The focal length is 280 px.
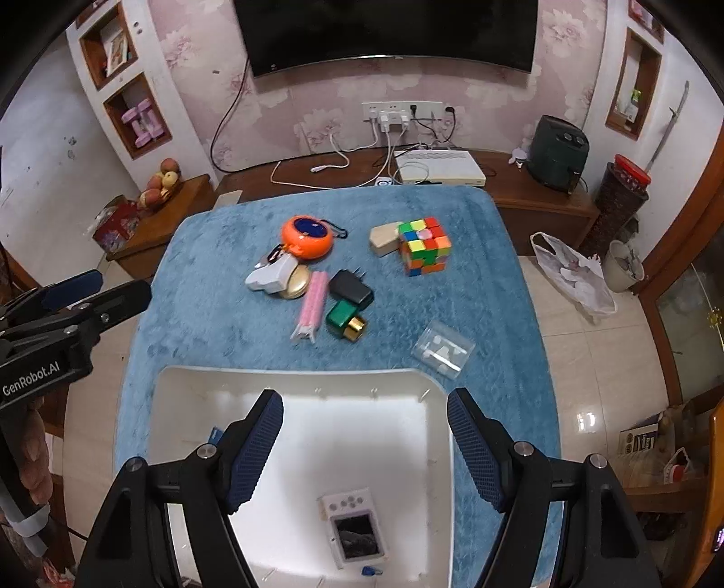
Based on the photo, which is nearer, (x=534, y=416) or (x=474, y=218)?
(x=534, y=416)

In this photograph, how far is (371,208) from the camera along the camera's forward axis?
0.45 metres

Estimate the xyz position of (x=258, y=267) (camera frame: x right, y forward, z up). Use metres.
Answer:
(-0.165, 0.399, 0.080)

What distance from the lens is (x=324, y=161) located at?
1050mm

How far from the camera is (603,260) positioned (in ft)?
3.45

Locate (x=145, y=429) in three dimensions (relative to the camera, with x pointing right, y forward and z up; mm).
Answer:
(-334, 299, -167)

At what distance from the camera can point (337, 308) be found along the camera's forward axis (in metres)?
0.33

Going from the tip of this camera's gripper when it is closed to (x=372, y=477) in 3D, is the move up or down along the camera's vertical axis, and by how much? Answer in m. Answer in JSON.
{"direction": "down", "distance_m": 0.133}

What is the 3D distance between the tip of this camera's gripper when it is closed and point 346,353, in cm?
21.0

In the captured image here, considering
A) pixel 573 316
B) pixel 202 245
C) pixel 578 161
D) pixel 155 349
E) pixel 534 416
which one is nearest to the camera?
pixel 534 416

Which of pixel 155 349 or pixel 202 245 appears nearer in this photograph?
pixel 155 349

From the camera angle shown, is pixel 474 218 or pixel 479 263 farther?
pixel 474 218

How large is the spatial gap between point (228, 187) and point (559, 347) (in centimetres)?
161.8

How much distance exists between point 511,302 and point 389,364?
0.19m

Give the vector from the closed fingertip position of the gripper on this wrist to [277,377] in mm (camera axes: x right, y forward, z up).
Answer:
(-87, 125, -19)

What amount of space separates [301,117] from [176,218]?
0.65 metres

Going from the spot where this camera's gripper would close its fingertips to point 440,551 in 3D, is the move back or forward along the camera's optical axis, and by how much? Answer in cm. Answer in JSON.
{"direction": "forward", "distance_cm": 5.5}

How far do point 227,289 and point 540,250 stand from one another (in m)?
1.26

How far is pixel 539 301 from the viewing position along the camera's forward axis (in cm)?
108.2

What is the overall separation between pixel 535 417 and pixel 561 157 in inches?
41.82

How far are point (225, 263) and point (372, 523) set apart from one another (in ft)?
1.43

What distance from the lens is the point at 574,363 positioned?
935 millimetres

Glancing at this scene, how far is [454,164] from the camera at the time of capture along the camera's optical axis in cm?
91.2

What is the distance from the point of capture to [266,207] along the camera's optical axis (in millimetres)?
482

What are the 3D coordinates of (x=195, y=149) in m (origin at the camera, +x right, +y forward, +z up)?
(-0.746, 0.879, 0.742)

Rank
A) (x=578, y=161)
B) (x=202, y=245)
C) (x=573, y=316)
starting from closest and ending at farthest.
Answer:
(x=202, y=245)
(x=578, y=161)
(x=573, y=316)

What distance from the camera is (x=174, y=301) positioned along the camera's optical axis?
0.40m
